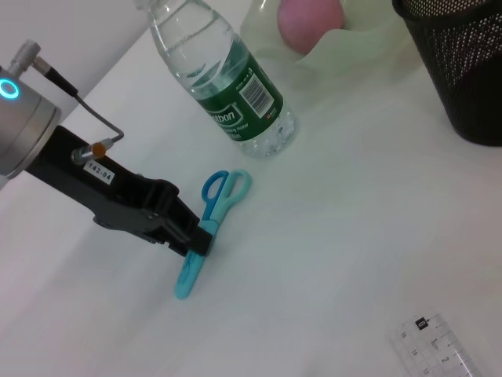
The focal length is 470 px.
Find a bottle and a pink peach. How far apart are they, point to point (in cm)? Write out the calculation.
Bottle: at (227, 84), depth ~ 36.3 cm
Pink peach: at (308, 20), depth ~ 43.3 cm
Gap across the image ~ 10.1 cm
Depth gap = 43.3 - 36.3 = 7.0 cm
Total distance = sqrt(gap across the image**2 + depth gap**2) = sqrt(10.1**2 + 7.0**2) = 12.3 cm
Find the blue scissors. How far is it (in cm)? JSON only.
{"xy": [209, 225], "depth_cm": 40.0}
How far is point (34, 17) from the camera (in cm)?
73.8
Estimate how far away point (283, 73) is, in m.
0.492
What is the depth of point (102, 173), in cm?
30.9
